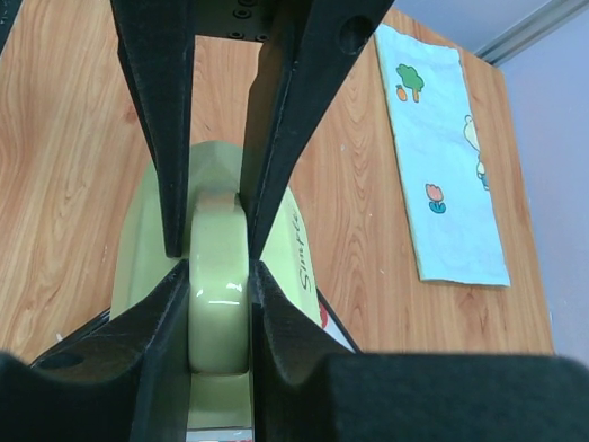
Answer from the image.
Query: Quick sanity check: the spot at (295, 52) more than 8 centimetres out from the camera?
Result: yes
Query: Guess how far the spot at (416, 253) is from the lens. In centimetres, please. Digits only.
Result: 57.0
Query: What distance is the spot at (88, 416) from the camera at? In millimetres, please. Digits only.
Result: 47
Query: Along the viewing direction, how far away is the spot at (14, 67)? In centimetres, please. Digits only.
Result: 37.1
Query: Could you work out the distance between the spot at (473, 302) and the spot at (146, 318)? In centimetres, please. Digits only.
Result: 57.0
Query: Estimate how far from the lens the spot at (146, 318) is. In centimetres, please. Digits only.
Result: 9.4
